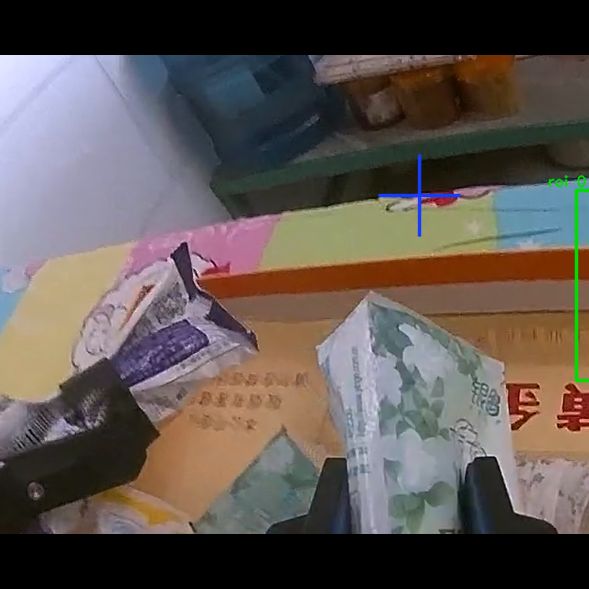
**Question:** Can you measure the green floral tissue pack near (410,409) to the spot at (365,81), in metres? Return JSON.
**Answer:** {"value_m": 0.85}

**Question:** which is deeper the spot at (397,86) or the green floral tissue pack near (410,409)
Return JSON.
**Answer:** {"value": "spot at (397,86)"}

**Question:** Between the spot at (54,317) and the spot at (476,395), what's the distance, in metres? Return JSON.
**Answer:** {"value_m": 0.34}

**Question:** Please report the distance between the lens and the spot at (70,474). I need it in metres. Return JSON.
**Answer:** {"value_m": 0.15}

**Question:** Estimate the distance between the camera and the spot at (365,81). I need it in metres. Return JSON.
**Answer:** {"value_m": 0.87}

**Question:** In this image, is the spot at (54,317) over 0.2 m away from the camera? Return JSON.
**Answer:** {"value": true}

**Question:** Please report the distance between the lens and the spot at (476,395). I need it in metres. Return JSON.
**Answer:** {"value_m": 0.13}

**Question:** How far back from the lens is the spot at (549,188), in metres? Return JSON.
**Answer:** {"value_m": 0.25}

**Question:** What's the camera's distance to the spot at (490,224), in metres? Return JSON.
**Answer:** {"value_m": 0.25}

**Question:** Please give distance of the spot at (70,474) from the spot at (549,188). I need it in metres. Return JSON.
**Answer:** {"value_m": 0.24}

